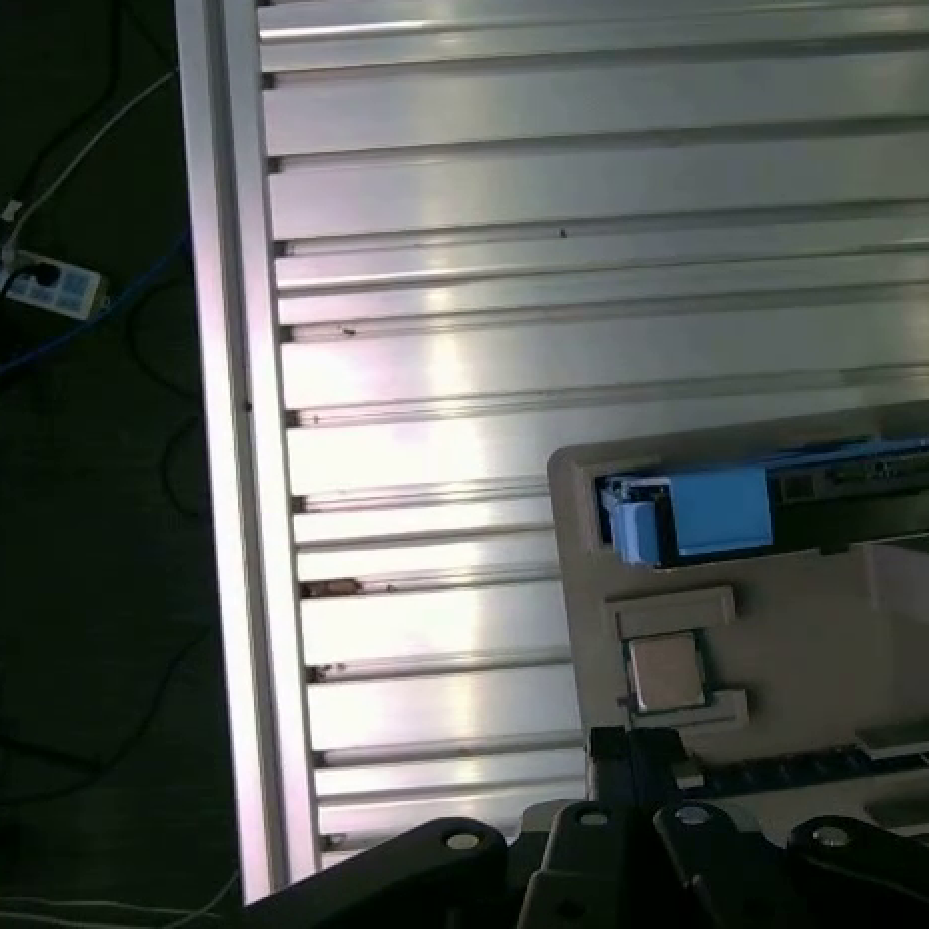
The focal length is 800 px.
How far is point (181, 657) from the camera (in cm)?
118.0
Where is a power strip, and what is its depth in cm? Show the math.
Pixel: (77, 293)
Opposite edges: (14, 301), (29, 253)
Span in the image = √((29 - 14)² + (301 - 253)²) = 50 px
Real span ≈ 7.4 cm
Distance = focal length · real span / span in the image = 800 · 7.4 / 50 = 118.4 cm
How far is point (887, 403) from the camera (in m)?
0.377
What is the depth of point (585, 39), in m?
0.376
